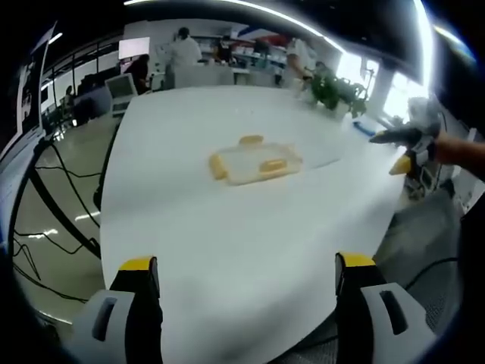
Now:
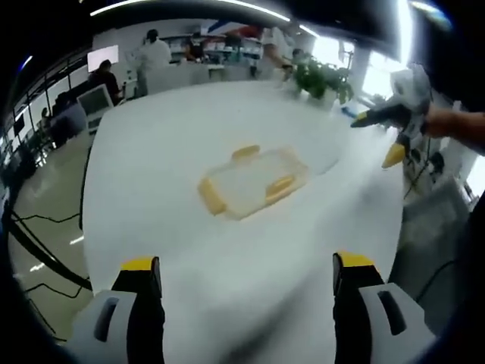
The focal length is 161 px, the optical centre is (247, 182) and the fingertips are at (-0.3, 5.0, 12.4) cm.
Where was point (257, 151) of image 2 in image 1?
[260, 141]
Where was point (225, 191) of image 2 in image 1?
[229, 165]
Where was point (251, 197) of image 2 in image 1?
[249, 172]
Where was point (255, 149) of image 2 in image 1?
[258, 139]
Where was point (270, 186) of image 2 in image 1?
[263, 163]
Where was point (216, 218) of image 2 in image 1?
[217, 181]
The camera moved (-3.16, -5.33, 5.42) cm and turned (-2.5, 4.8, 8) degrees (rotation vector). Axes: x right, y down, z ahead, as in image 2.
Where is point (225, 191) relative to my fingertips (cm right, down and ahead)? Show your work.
Same point in image 1: (229, 165)
Lens distortion: small
With the camera's turn undone = (229, 165) rotated by (2.5, -4.8, -8) degrees = (212, 161)
Parallax in y = 161 - 191 = -30 px
Pixels from centre = 161 - 182 = -21 px
Depth = (focal length × move down - pixels from centre × move ahead) / parallax = (161 × (-5.33) - (-21) × 5.42) / (-30) = (-858.13 - (-113.82)) / (-30) = -744.31 / (-30) = 24.8 cm
Right of the camera = (x - centre x) × depth / focal length = (225 - 247) × 24.8 / 161 = -3.4 cm
Down from the camera = (y - centre y) × depth / focal length = (191 - 182) × 24.8 / 161 = 1.4 cm
From the fingertips = (right, down, depth) - fingertips = (-3.4, 1.4, 24.8) - (-0.3, 5.0, 12.4) = (-3.1, -3.6, 12.4) cm
Is that point where the fingertips would close? no
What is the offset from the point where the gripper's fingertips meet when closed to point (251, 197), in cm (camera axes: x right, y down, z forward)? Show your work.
Same point in image 1: (249, 172)
Lens distortion: small
With the camera's turn undone = (249, 172) rotated by (2.5, -4.8, -8) degrees = (234, 166)
Parallax in y = 166 - 197 = -31 px
Pixels from centre = 166 - 182 = -16 px
Depth = (focal length × move down - pixels from centre × move ahead) / parallax = (161 × (-5.33) - (-16) × 5.42) / (-31) = (-858.13 - (-86.72)) / (-31) = -771.41 / (-31) = 24.9 cm
Right of the camera = (x - centre x) × depth / focal length = (251 - 247) × 24.9 / 161 = 0.6 cm
Down from the camera = (y - centre y) × depth / focal length = (197 - 182) × 24.9 / 161 = 2.3 cm
From the fingertips = (right, down, depth) - fingertips = (0.6, 2.3, 24.9) - (-0.3, 5.0, 12.4) = (0.9, -2.7, 12.5) cm
Is that point where the fingertips would close? no
